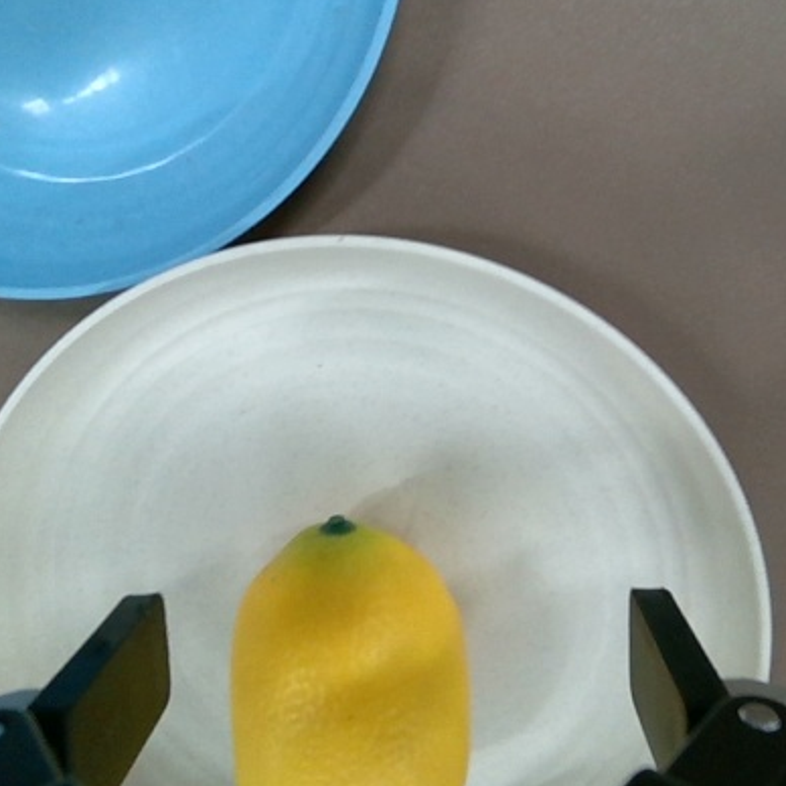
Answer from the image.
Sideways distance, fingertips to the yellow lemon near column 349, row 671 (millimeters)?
About 12 mm to the left, I think.

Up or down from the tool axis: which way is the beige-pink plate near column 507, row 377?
It's up.

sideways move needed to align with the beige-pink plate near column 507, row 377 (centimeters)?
2.7 cm to the right, approximately.

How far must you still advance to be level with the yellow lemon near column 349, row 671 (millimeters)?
I'd say 8 mm.

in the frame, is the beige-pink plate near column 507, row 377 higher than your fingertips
Yes.

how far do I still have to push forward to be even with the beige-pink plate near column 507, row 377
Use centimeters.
It's 5.2 cm.

